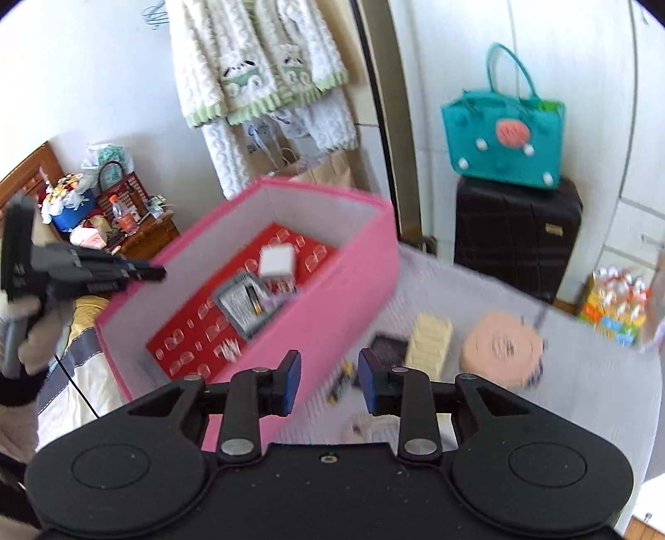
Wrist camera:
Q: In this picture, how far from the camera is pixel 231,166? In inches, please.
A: 38.9 inches
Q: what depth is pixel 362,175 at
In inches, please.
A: 54.4 inches
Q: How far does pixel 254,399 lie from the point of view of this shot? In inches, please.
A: 3.0 inches
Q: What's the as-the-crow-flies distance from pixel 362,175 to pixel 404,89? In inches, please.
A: 19.9 inches
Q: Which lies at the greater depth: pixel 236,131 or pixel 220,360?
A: Pixel 236,131
